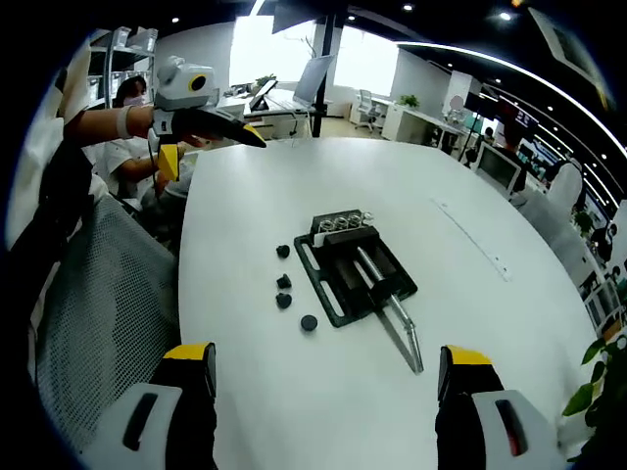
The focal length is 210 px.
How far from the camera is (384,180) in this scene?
0.52 m

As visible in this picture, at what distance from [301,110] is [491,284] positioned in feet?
2.59

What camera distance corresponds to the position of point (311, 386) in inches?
7.10

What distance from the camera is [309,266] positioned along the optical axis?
28.2 cm

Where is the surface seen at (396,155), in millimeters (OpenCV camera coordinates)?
(280, -362, 704)

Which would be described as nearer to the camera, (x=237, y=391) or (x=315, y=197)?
(x=237, y=391)

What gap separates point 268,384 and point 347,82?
17.600 ft

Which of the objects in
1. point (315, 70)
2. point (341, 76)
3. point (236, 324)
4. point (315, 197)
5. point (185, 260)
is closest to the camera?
point (236, 324)

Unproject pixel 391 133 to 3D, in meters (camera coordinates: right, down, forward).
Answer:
(1.402, -2.386, 3.638)

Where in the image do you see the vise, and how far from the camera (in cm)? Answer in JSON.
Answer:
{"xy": [358, 265], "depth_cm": 27.1}

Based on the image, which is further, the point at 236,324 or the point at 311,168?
the point at 311,168

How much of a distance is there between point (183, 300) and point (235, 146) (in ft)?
1.86

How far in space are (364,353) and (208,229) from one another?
12.00 inches

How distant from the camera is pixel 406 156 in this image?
72.7 cm

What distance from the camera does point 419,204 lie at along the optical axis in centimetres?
46.1

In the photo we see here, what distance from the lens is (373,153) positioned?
0.67m

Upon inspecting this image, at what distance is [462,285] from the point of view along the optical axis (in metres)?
0.30

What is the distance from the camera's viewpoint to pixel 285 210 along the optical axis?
0.37 metres
